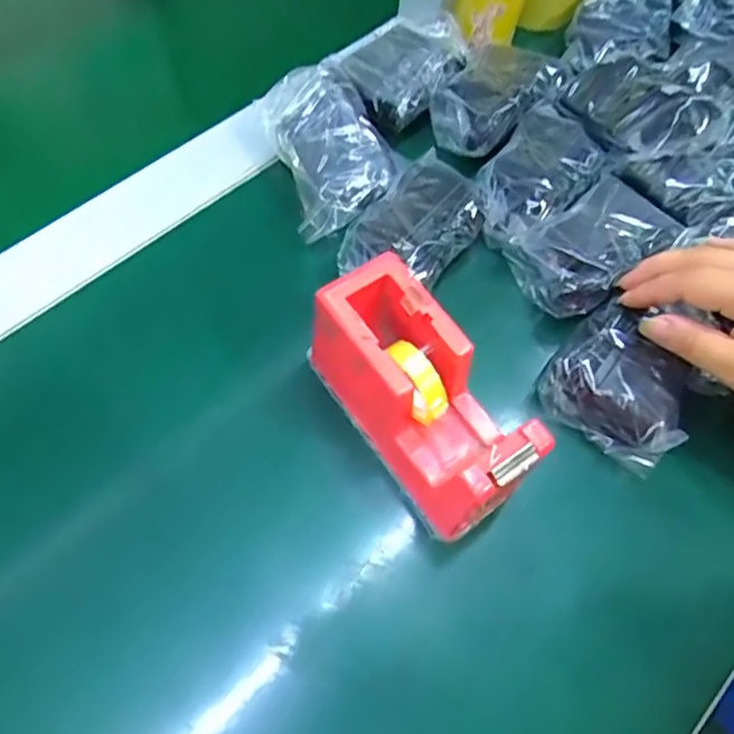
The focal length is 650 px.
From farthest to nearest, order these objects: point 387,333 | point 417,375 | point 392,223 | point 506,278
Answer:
point 506,278, point 392,223, point 387,333, point 417,375

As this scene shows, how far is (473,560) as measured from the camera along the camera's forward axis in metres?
0.348

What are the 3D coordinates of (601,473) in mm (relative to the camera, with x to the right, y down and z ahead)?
(131, 60, 363)

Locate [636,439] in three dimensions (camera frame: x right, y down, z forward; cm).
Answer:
(14.6, 3.9, 35.2)

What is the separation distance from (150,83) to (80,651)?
2.496 feet

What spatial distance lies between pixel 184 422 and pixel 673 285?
0.300 metres

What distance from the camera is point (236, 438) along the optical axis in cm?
41.5

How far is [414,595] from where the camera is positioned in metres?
0.339

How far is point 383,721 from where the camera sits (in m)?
0.335

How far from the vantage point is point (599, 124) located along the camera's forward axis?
44.0 cm

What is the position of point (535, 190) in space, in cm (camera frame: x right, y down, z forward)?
(10.4, -10.9, 40.1)

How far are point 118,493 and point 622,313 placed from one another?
13.19 inches

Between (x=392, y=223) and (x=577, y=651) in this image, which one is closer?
(x=577, y=651)

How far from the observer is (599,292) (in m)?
0.374

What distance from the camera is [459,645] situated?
0.333 metres

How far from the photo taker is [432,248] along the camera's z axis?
370 mm

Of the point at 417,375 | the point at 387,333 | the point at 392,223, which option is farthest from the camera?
the point at 392,223

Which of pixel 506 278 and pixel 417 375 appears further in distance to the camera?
pixel 506 278

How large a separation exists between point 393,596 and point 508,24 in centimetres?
41.0

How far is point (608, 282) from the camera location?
0.371m

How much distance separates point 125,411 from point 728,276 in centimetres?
35.9

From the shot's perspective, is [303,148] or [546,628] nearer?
[546,628]

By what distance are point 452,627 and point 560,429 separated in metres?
0.123
